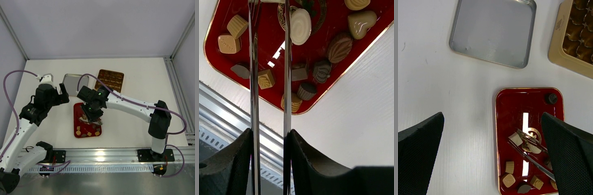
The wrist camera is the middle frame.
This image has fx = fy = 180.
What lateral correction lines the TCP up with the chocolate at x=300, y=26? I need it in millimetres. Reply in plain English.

The off-center distance of the chocolate at x=300, y=26 from the gripper centerline is 32 millimeters to the right.

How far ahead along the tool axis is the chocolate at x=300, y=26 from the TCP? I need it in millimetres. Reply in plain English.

Looking down the gripper's axis, the fingertips are behind the chocolate at x=300, y=26 by 117 millimeters.

